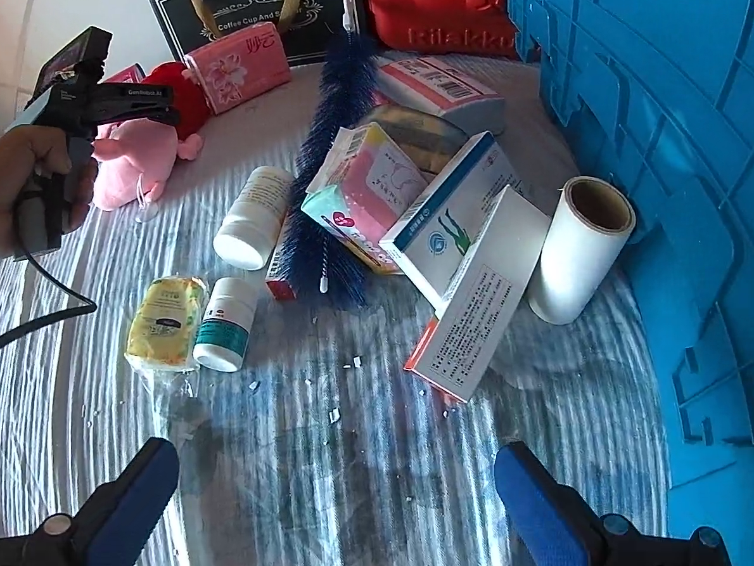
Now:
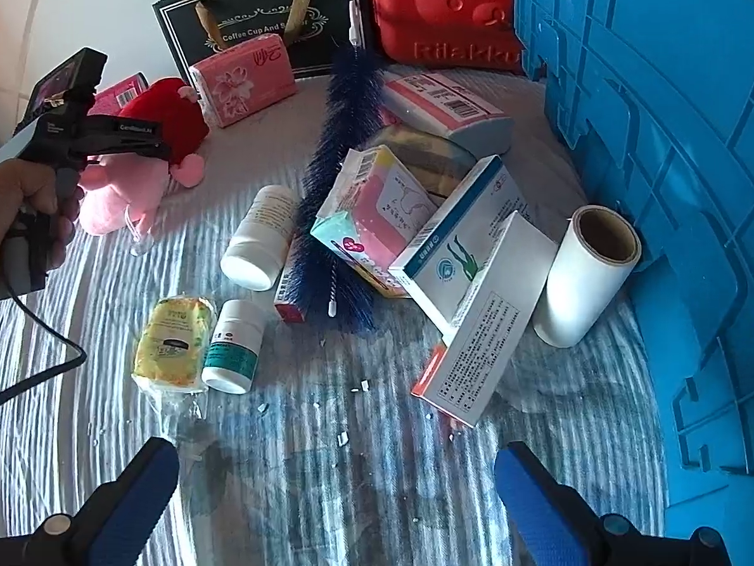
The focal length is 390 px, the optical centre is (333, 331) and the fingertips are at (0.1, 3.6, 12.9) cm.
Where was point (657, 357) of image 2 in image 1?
[655, 331]
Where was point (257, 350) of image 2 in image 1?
[248, 327]
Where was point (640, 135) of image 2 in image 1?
[630, 105]
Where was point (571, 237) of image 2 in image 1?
[563, 208]
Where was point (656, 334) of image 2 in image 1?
[653, 308]
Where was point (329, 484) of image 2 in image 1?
[321, 462]
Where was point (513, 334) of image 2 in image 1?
[507, 308]
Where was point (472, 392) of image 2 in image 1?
[466, 366]
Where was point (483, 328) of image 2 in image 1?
[476, 300]
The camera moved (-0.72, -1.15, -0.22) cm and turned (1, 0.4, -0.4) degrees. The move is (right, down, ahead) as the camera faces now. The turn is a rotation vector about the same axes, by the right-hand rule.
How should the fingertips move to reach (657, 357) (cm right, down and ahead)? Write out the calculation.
Match in image 1: (655, 331)
Lens distortion: too large to triangulate
Estimated depth ~ 20.8 cm
Right of the camera ~ 23.3 cm
Down from the camera ~ 1.8 cm
Offset = (right, down, depth) - fingertips = (23.3, 1.8, 20.8) - (0.1, 3.6, 12.9) = (23.2, -1.8, 7.9) cm
Would the fingertips close on that exact spot? no
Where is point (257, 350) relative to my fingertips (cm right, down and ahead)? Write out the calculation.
Match in image 1: (248, 327)
Lens distortion: small
With the camera's turn undone = (248, 327) rotated by (-1, -0.4, 0.4) degrees = (245, 333)
Shift in y = 333 - 350 = -17 px
Pixels from centre = 333 - 331 = 2 px
Depth = (focal length * move down - pixels from centre * move ahead) / shift = (390 * (-1.15) - 2 * (-0.22)) / (-17) = (-448.5 - (-0.44)) / (-17) = -448.06 / (-17) = 26.4 cm
Right of the camera = (x - centre x) * depth / focal length = (257 - 333) * 26.4 / 390 = -5.1 cm
Down from the camera = (y - centre y) * depth / focal length = (350 - 331) * 26.4 / 390 = 1.3 cm
Offset = (right, down, depth) - fingertips = (-5.1, 1.3, 26.4) - (0.1, 3.6, 12.9) = (-5.2, -2.3, 13.5) cm
Would the fingertips close on that exact spot? no
